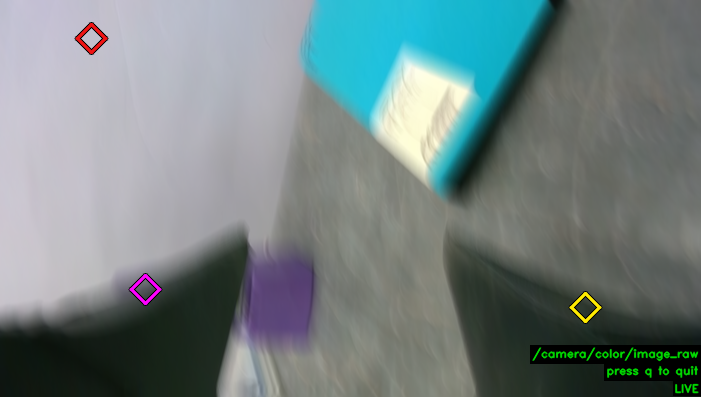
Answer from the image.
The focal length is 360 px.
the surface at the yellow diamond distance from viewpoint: 0.07 metres
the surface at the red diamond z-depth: 0.41 metres
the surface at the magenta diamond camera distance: 0.09 metres
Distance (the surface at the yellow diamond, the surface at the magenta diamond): 0.10 metres
